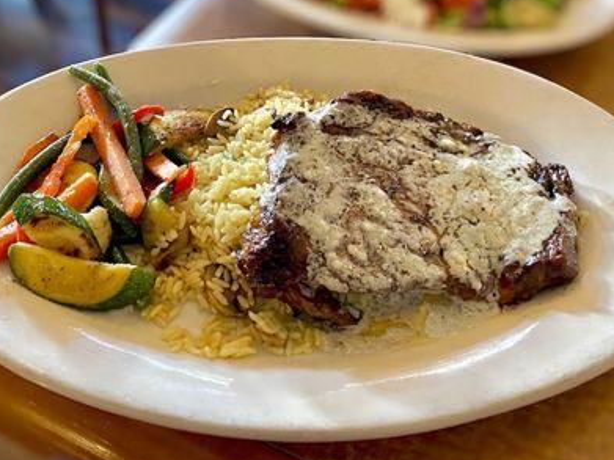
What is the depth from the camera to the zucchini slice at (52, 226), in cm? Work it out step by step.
Opposite edges: (13, 207), (103, 247)
True size across the line of sight ≈ 4.2 cm
Size in pixels = sqrt((103 - 13)^2 + (247 - 207)^2) = 98 px
Focal length ≈ 750 px
Distance = focal length * true size / size in pixels = 750 * 4.2 / 98 = 32.1 cm
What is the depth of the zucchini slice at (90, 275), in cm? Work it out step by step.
Opposite edges: (7, 258), (153, 288)
True size across the line of sight ≈ 6.1 cm
Size in pixels = sqrt((153 - 7)^2 + (288 - 258)^2) = 149 px
Distance = focal length * true size / size in pixels = 750 * 6.1 / 149 = 30.7 cm
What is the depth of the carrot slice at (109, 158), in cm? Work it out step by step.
Opposite edges: (82, 85), (139, 216)
True size across the line of sight ≈ 6.9 cm
Size in pixels = sqrt((139 - 82)^2 + (216 - 85)^2) = 143 px
Distance = focal length * true size / size in pixels = 750 * 6.9 / 143 = 36.2 cm
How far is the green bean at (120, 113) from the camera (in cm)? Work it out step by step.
Opposite edges: (71, 67), (142, 177)
True size across the line of sight ≈ 6.4 cm
Size in pixels = sqrt((142 - 71)^2 + (177 - 67)^2) = 131 px
Distance = focal length * true size / size in pixels = 750 * 6.4 / 131 = 36.6 cm
